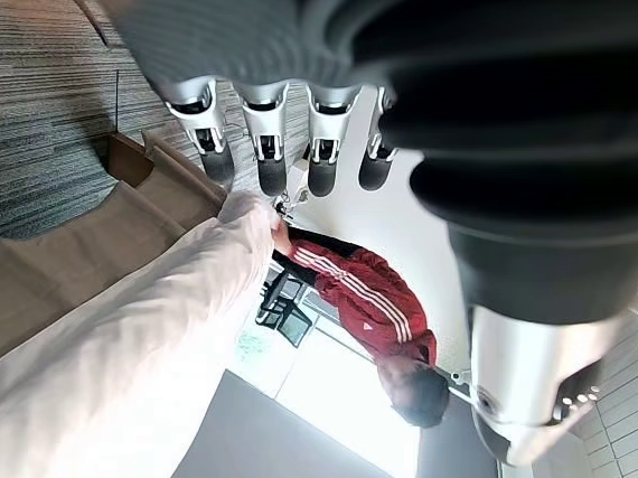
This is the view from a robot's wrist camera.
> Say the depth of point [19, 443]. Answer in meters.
approximately 0.391 m
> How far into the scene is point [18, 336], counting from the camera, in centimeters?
approximately 48.7 cm
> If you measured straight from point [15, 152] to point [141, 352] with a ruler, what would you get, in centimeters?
approximately 56.3 cm
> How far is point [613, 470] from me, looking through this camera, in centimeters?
approximately 200.7 cm
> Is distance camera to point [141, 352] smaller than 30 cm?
no
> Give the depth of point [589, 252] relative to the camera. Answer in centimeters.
approximately 7.2 cm
